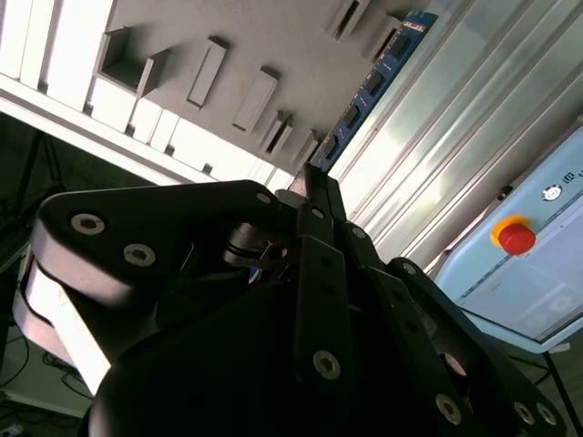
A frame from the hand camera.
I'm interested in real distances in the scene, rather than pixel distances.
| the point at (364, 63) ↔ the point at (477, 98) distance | 4.4 in. |
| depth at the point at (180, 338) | 2.5 in. |
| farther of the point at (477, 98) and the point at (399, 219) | The point at (399, 219). |
